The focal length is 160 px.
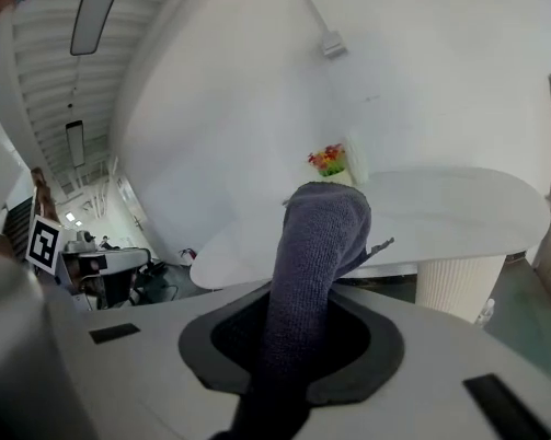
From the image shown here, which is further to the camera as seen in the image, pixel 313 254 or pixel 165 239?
pixel 165 239

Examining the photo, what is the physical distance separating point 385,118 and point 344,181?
309mm

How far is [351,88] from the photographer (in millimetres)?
496

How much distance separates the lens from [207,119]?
2.943 ft

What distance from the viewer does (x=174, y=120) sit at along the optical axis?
1.036 metres

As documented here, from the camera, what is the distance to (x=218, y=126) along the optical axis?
886 mm

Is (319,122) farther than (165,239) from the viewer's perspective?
No

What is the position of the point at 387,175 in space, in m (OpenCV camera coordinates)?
(0.453, -0.175, 0.571)

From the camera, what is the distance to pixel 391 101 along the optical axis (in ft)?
1.476

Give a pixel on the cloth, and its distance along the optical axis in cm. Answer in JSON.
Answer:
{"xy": [320, 242], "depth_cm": 9.0}

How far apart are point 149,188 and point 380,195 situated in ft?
7.738

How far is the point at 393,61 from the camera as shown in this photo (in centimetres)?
36.0

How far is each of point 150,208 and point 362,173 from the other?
2.606 meters

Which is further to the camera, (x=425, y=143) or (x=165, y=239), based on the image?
(x=165, y=239)

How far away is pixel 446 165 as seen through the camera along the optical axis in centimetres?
45.6

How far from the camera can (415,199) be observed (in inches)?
14.53

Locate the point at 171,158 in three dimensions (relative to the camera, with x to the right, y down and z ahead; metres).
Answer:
(-0.912, -0.511, 1.274)

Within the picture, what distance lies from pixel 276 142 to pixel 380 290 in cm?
107.0
